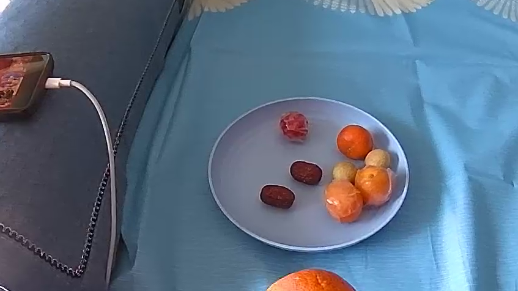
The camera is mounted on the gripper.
I need the width of the pale blue plate. Measure in centimeters. Just the number. Answer: 19.8
Find the depth of the denim-blue armrest. Measure in centimeters. Just the number. Answer: 28.0
Can you tell me whether the pale blue plate or the phone is closer to the camera? Answer: phone
